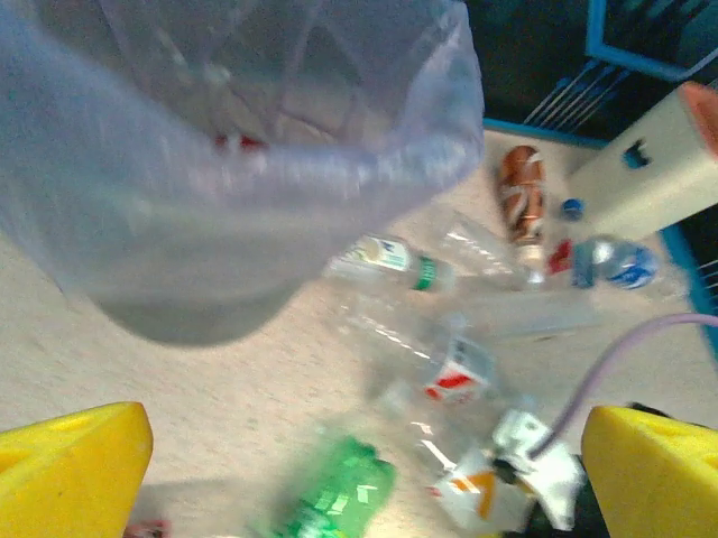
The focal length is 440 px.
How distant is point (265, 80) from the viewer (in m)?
0.371

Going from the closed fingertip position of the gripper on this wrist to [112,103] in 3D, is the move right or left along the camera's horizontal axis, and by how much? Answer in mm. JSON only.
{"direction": "left", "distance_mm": 65}

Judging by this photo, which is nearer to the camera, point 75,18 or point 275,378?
point 75,18

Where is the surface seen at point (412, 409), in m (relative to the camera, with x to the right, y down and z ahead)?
(0.056, 0.148, 0.455)

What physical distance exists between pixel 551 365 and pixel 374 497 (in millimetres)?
304

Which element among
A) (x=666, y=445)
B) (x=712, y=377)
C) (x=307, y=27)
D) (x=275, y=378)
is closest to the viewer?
(x=666, y=445)

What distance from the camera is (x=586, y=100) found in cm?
72.4

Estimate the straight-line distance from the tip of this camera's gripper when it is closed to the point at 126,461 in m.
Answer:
0.048

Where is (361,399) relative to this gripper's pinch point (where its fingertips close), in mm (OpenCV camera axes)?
(2, 98, 347)

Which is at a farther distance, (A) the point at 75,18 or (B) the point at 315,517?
(B) the point at 315,517

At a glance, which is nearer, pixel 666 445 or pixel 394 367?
pixel 666 445

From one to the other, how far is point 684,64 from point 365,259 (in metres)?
0.641

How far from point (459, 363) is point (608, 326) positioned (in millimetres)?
319

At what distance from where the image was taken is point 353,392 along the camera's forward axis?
440 mm

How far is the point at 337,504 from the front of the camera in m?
0.341

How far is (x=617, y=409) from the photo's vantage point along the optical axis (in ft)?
0.278

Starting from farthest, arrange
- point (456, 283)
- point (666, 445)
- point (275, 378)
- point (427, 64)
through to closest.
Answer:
1. point (456, 283)
2. point (275, 378)
3. point (427, 64)
4. point (666, 445)

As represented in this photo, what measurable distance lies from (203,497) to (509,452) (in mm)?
250

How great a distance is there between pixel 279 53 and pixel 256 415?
0.312 m

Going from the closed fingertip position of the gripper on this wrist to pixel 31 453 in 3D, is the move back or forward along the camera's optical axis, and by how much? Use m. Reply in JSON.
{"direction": "back", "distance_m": 0.024}

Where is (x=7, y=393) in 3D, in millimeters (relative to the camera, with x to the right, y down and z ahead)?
(-275, 98, 338)

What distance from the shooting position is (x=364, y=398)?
44.1cm

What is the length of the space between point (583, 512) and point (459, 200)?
40.0 cm

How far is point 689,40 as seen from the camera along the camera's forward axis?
2.087 feet

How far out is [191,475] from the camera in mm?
360

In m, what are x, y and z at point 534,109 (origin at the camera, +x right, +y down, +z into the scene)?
(0.295, -0.267, 0.728)

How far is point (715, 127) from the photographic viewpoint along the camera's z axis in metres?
0.541
